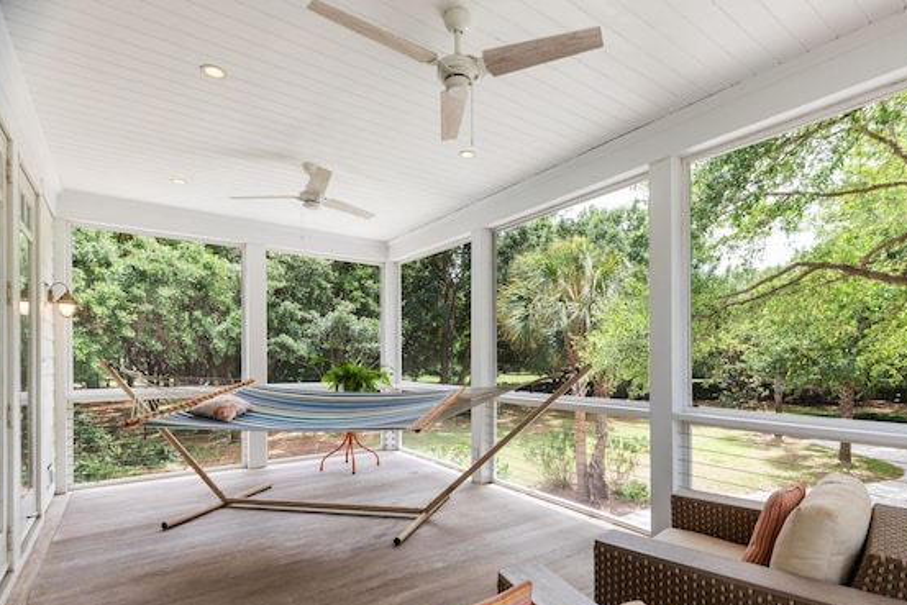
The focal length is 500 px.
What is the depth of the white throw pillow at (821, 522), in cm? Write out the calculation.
Edge pixels: (841, 473), (809, 578)
Real size ≈ 30.8 cm
Size in pixels = √((841 - 809)² + (578 - 473)²) = 110 px
Depth = focal length · real size / size in pixels = 500 · 30.8 / 110 = 140.0 cm
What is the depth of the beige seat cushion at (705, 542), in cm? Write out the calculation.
Edge pixels: (660, 532), (744, 553)
Real size ≈ 33.5 cm
Size in pixels = √((744 - 660)² + (553 - 532)²) = 87 px
Depth = focal length · real size / size in pixels = 500 · 33.5 / 87 = 192.5 cm
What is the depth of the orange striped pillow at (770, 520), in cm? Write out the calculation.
Edge pixels: (796, 484), (753, 564)
Real size ≈ 29.5 cm
Size in pixels = √((796 - 753)² + (564 - 484)²) = 91 px
Depth = focal length · real size / size in pixels = 500 · 29.5 / 91 = 162.1 cm
